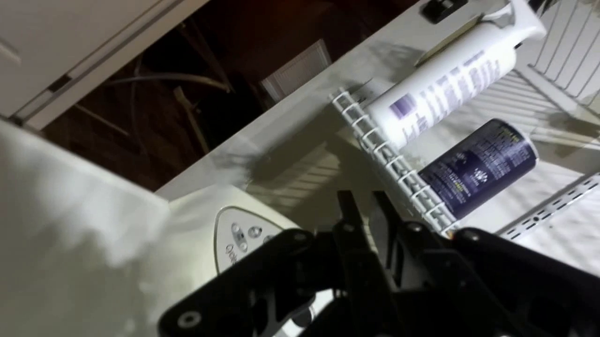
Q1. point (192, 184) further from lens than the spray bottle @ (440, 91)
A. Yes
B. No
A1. A.

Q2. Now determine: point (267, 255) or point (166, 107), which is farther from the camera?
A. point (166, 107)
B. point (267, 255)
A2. A.

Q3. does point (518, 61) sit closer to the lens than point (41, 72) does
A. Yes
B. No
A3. A.

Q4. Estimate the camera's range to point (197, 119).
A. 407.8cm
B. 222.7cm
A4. A.

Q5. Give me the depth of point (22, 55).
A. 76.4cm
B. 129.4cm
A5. B.

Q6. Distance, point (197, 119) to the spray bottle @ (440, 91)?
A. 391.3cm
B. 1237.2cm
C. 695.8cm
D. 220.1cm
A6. A.

